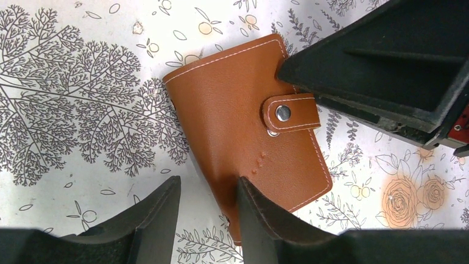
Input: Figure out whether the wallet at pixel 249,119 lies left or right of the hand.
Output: right
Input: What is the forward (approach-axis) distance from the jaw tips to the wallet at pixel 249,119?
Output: about 29 mm
